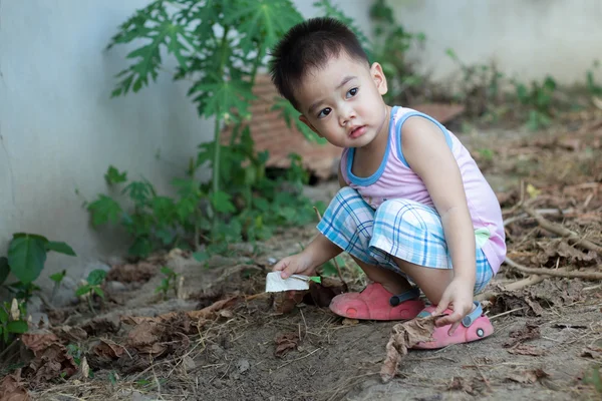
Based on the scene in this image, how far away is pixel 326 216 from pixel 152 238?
1754mm

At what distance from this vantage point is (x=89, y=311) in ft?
9.77

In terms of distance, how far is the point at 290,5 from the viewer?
11.3 feet

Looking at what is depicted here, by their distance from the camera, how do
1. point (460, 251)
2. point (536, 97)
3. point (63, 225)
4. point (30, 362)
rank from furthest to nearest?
point (536, 97) > point (63, 225) > point (30, 362) > point (460, 251)

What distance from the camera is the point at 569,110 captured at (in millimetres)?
6879

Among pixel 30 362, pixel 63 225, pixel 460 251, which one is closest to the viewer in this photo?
pixel 460 251

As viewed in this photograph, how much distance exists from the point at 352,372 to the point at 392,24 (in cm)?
613

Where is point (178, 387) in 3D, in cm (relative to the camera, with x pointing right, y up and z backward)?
(-38, -58, -210)

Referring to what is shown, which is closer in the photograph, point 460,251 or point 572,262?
point 460,251

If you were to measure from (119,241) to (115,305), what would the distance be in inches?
30.2

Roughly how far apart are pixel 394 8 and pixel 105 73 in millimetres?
4820

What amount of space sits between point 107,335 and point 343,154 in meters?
1.11

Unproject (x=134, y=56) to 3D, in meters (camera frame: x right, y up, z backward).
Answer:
(-0.82, 0.71, -3.33)

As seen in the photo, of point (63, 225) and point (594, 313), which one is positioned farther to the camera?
point (63, 225)

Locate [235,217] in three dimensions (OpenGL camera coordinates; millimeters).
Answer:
(-383, -96, -3945)

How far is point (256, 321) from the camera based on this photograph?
95.4 inches

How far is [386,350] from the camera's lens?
6.11 ft

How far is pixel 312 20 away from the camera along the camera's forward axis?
219 cm

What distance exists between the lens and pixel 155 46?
3.31m

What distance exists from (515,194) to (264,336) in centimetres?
197

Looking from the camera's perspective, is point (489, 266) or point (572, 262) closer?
point (489, 266)

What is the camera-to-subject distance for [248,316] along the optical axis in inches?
97.6

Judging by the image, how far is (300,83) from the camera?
208 centimetres
